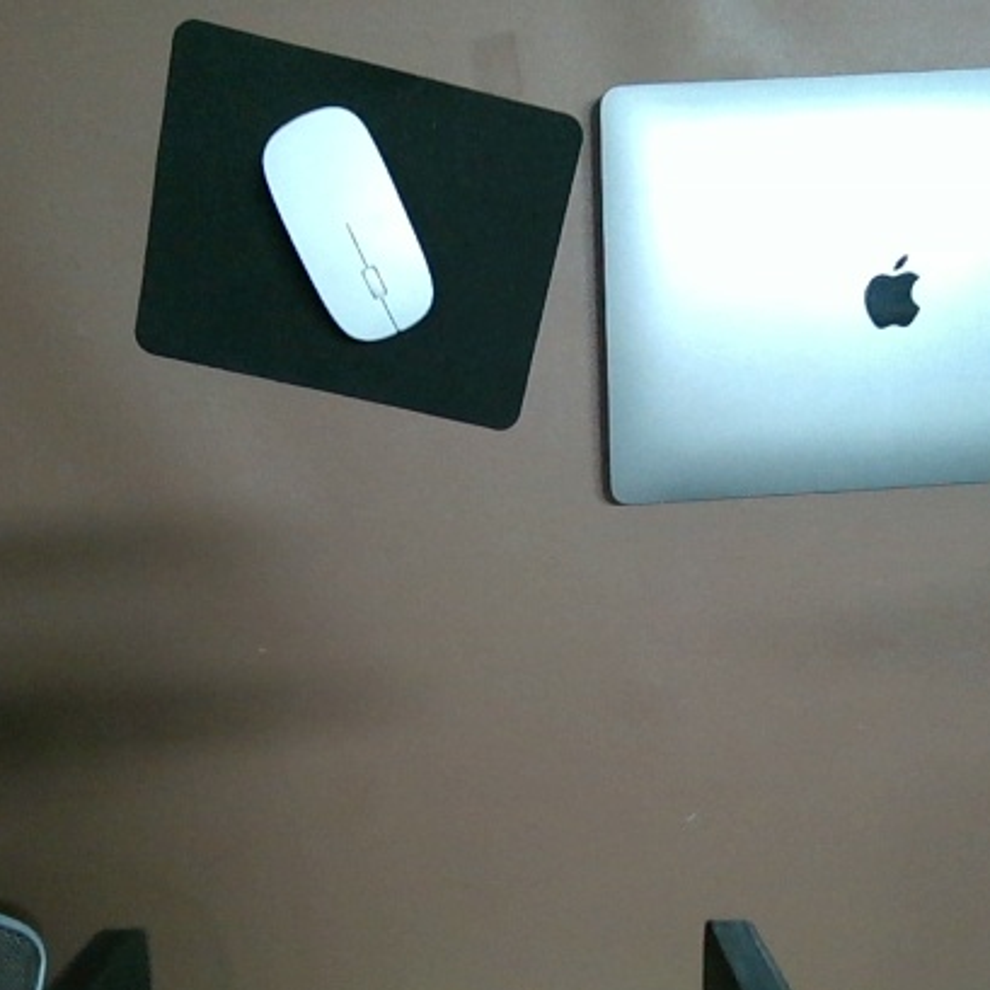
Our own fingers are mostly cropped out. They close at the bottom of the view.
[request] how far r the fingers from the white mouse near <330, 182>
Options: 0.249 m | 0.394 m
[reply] 0.394 m
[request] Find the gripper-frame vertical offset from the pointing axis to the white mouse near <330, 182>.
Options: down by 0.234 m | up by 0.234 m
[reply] up by 0.234 m
